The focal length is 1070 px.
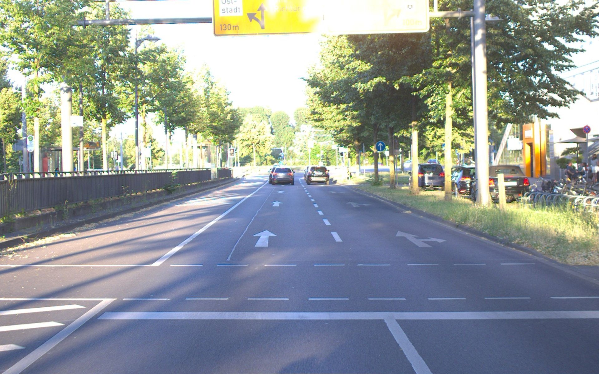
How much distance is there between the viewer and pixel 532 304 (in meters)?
11.4

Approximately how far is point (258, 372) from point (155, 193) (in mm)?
30036

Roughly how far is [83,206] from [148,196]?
11.6 m

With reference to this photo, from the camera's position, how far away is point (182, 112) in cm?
5642

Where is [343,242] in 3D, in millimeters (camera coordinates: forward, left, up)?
(20396, -867, -1117)

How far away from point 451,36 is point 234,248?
1969 cm

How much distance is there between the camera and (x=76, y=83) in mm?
31669

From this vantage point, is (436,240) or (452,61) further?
(452,61)

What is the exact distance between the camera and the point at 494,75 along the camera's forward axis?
37.7 meters

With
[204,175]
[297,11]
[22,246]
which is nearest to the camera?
[22,246]

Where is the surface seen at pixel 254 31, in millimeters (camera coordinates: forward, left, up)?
(31543, 1259, 4453)

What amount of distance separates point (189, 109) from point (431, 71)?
21776 millimetres

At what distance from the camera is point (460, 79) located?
37076 mm

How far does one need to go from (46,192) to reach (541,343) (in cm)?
1729

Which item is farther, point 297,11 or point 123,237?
point 297,11

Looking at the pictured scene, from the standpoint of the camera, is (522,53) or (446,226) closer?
(446,226)

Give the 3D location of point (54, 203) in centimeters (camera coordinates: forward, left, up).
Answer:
(2526, 574, -47)

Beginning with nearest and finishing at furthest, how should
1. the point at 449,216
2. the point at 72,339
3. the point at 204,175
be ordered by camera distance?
1. the point at 72,339
2. the point at 449,216
3. the point at 204,175

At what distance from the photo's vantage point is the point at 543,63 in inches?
1470

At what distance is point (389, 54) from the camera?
1486 inches

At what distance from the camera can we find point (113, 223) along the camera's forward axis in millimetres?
26426

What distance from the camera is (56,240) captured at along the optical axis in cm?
2070

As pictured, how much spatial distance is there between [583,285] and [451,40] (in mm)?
24162
